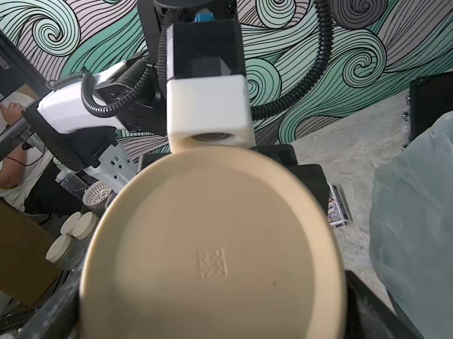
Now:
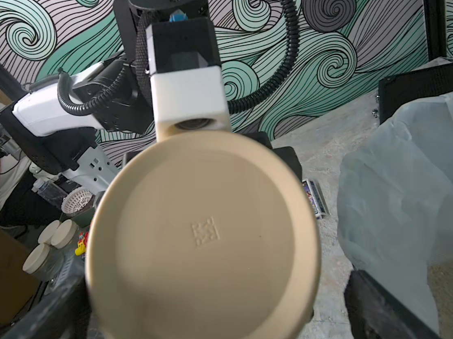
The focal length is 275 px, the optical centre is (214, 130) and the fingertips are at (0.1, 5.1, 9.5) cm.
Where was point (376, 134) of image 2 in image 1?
[415, 146]
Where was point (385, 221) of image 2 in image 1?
[423, 241]
